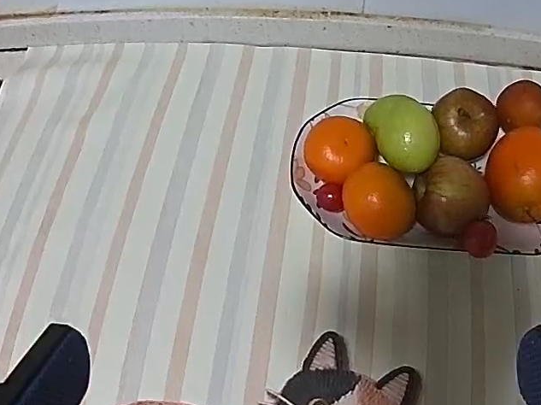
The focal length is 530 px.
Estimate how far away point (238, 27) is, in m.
0.568
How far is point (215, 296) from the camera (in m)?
0.424
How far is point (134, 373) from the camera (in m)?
0.385
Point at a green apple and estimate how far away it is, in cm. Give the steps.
Location: (403, 128)
Endpoints: (377, 147), (433, 119)
Size in pixels = √((433 − 377)² + (147 − 119)²) = 63 px
Actual size ≈ 5.1 cm
Distance from the camera = focal length × actual size / size in pixels = 530 × 5.1 / 63 = 42.9 cm
